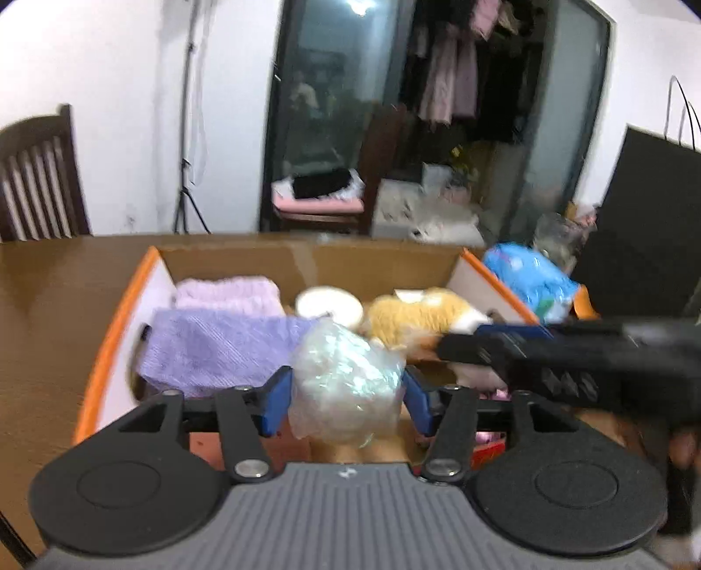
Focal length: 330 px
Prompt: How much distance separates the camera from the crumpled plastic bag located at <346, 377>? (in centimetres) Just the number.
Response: 13.9

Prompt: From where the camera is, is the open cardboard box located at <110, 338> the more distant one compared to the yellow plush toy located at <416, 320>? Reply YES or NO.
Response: NO.

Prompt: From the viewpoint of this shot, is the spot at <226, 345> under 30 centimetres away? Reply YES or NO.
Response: YES.

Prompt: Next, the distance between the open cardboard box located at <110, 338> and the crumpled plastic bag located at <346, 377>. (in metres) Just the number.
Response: 0.149

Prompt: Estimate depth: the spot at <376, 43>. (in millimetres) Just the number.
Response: 1398

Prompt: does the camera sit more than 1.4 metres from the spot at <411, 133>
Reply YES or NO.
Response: YES.

